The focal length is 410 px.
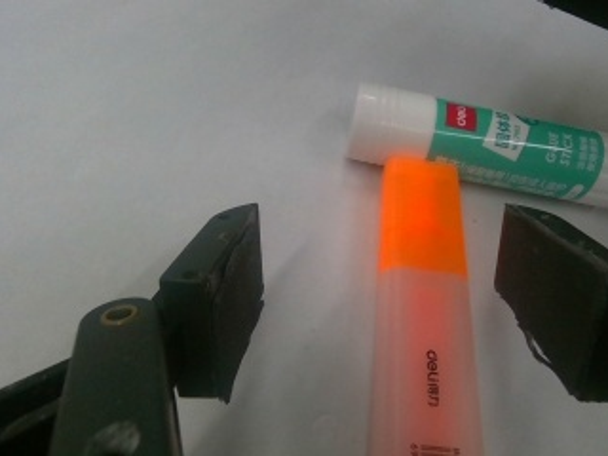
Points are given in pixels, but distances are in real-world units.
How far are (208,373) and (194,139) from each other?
98 millimetres

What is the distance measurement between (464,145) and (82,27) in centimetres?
16.1

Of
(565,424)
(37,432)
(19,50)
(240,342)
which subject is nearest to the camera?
(37,432)

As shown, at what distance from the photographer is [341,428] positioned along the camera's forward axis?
0.329 ft

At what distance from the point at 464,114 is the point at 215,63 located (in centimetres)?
10.2

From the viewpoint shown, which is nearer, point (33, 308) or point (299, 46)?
point (33, 308)

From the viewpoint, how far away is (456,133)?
0.127 metres

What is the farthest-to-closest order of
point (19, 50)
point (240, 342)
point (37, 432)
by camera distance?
point (19, 50)
point (240, 342)
point (37, 432)

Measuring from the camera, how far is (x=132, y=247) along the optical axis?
0.123 meters

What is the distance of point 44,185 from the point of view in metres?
0.133

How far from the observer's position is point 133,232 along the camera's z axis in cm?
12.6

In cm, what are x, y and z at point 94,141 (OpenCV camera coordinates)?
(-7.0, -2.9, 14.4)

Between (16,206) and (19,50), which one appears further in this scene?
(19,50)

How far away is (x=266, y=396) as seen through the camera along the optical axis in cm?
10.3

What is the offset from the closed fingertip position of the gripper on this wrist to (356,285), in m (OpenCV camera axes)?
(-0.004, 0.015, 0.011)

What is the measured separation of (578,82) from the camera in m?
0.187

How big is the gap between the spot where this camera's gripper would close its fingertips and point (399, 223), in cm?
1.3

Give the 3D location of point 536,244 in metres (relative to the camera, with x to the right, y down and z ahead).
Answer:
(0.049, 0.003, 0.082)

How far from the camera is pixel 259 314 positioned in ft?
0.373

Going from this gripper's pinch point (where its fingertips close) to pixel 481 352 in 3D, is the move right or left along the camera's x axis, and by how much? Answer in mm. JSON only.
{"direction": "right", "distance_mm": 31}

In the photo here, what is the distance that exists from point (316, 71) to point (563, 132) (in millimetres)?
98

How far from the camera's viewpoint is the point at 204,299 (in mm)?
66

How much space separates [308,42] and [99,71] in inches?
3.39

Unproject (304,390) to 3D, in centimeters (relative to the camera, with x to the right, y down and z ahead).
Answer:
(0.0, 4.1, 10.5)

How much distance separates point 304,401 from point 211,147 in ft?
0.295

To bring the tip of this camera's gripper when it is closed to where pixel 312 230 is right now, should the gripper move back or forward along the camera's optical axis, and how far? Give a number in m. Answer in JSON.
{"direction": "forward", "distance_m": 0.021}

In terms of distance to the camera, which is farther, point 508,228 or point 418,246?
point 418,246
